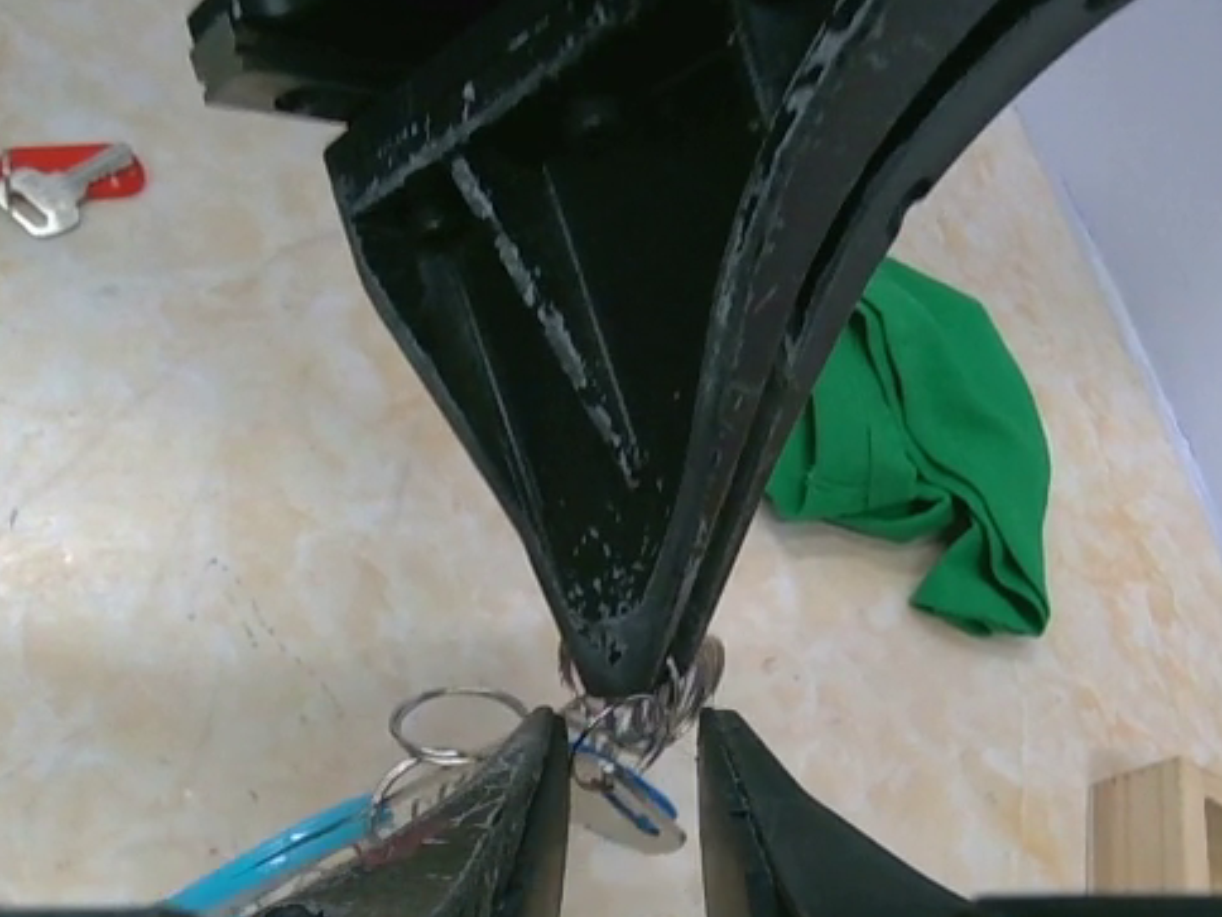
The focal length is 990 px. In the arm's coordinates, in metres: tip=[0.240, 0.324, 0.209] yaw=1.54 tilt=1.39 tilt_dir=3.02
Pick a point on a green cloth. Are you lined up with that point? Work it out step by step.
Green cloth: at (920, 440)
Going straight down, the gripper lands at: (600, 755)
Gap right in the picture ≈ 0.219 m
Gap up in the picture ≈ 0.232 m
Picture right, in the arm's axes = (cos(yaw), sin(yaw)) = (cos(1.54), sin(1.54)) = (0.031, 1.000)
Picture up, in the arm's axes = (-sin(yaw), cos(yaw)) = (-1.000, 0.031)
Move = gap right × picture right + gap up × picture up = 0.219 × (0.031, 1.000) + 0.232 × (-1.000, 0.031) = (-0.225, 0.226) m
Goal = tip + move = (0.240, 0.324) + (-0.225, 0.226) = (0.015, 0.550) m
Distance to move = √((-0.225)² + 0.226²) = 0.319 m
Lined up (within 0.02 m)? 0.319 ≥ 0.02, so no
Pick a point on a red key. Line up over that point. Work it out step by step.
Red key: at (49, 157)
Going straight down, the gripper lands at: (600, 755)
Gap right in the picture ≈ -0.149 m
Gap up in the picture ≈ 0.255 m
Picture right, in the arm's axes = (cos(yaw), sin(yaw)) = (cos(1.54), sin(1.54)) = (0.031, 1.000)
Picture up, in the arm's axes = (-sin(yaw), cos(yaw)) = (-1.000, 0.031)
Move = gap right × picture right + gap up × picture up = -0.149 × (0.031, 1.000) + 0.255 × (-1.000, 0.031) = (-0.260, -0.141) m
Goal = tip + move = (0.240, 0.324) + (-0.260, -0.141) = (-0.020, 0.183) m
Distance to move = √((-0.260)² + (-0.141)²) = 0.296 m
Lined up already (within 0.02 m)? 0.296 ≥ 0.02, so no
